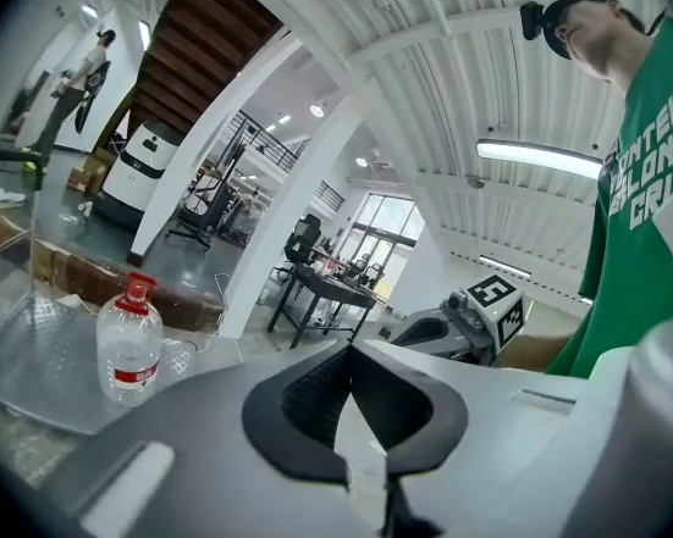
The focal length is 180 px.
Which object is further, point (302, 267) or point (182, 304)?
point (302, 267)

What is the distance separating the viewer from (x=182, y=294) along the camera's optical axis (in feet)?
3.867

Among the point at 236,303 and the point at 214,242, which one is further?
the point at 214,242

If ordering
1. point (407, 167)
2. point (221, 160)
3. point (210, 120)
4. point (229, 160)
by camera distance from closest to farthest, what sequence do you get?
point (210, 120), point (221, 160), point (229, 160), point (407, 167)

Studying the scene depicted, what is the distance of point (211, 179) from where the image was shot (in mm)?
2749

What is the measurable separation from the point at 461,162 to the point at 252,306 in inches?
111.42

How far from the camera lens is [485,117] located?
105.8cm

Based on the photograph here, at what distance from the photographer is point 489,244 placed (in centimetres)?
310.5

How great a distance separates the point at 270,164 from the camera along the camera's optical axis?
6.194 metres

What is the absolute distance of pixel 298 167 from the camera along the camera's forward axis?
1.428 meters

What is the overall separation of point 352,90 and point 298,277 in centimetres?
196.8

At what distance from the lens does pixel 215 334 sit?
4.651ft

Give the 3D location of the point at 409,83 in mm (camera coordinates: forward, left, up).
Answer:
(1181, -672, 1761)

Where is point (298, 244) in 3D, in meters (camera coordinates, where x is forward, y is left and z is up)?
(3.046, 0.633, 0.402)

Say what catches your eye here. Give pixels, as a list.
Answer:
- jug [130, 344]

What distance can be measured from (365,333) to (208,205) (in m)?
3.375

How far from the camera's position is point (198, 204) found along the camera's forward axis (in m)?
2.680

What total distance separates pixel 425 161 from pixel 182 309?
3169 mm
